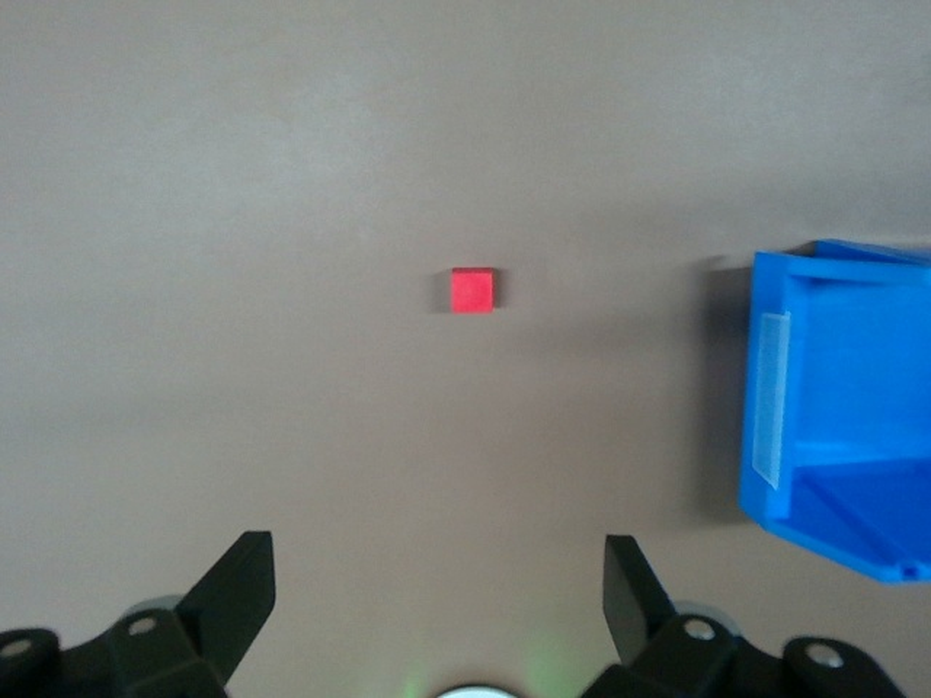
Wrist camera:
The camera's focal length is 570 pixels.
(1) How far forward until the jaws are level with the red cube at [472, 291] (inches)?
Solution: about 13.1 inches
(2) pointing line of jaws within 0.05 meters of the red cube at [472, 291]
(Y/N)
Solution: N
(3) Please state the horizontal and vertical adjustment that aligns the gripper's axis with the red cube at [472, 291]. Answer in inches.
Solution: 0.5 inches to the right, then 3.5 inches up
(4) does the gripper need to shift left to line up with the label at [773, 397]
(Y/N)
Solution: N
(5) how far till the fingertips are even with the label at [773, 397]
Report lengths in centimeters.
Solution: about 30.4 centimeters
